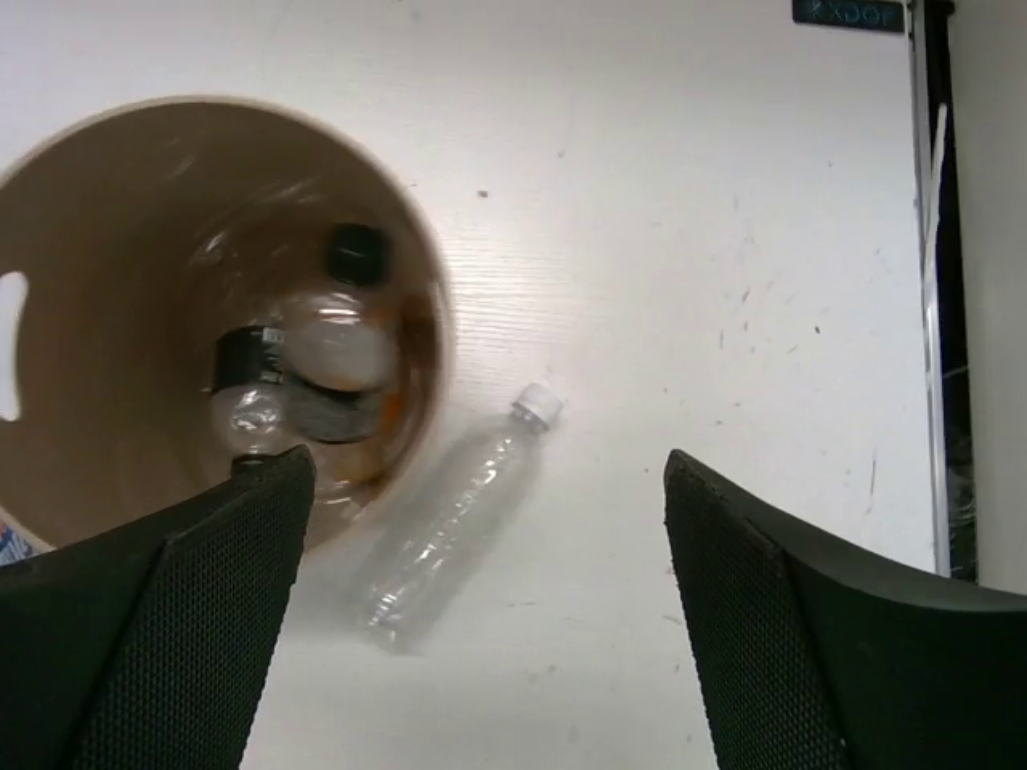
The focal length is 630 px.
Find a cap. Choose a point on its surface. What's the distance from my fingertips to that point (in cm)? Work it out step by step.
Where the fingertips would meet: pixel (487, 464), depth ≈ 14.9 cm
Cap: pixel (536, 400), depth ≈ 49.6 cm
Forward = object depth - fingertip depth = 49.6 - 14.9 = 34.7 cm
Right of the fingertips ≈ 2.4 cm
Down from the fingertips ≈ -1.2 cm
Distance = sqrt(forward^2 + right^2 + down^2) = sqrt(34.7^2 + 2.4^2 + (-1.2)^2) = 34.8 cm
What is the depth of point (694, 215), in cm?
52.6
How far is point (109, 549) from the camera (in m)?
0.087
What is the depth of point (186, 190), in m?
0.287
